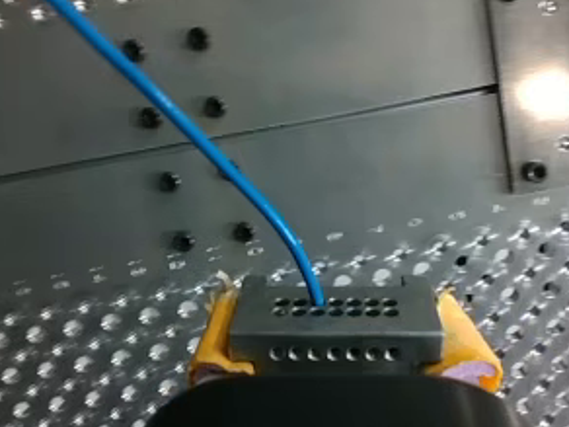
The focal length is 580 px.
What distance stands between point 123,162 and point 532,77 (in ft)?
0.632

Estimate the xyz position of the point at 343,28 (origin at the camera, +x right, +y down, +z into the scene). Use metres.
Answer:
(0.027, -0.083, 0.266)

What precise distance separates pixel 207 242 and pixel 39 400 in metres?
0.126

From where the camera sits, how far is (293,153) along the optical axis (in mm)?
278

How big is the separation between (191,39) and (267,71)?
0.037 meters

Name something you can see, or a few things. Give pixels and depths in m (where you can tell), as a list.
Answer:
- grey connector (334, 316): 0.117 m
- blue cable (193, 133)

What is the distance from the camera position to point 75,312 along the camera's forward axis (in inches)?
11.97

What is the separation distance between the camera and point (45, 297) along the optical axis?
0.997 ft

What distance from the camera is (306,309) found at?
0.392 feet

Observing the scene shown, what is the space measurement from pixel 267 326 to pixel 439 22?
0.641 ft

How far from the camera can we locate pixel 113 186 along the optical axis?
0.950 ft

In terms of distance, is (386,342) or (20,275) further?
(20,275)

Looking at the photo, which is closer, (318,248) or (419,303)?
(419,303)

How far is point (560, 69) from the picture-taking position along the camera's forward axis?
25.6 centimetres

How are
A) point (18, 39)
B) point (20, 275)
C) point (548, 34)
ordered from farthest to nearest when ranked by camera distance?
point (20, 275) > point (18, 39) > point (548, 34)

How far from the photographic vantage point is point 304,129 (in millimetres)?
276

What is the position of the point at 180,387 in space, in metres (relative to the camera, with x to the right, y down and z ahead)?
(-0.054, 0.090, 0.307)

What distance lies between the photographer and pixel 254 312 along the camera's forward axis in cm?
11.9
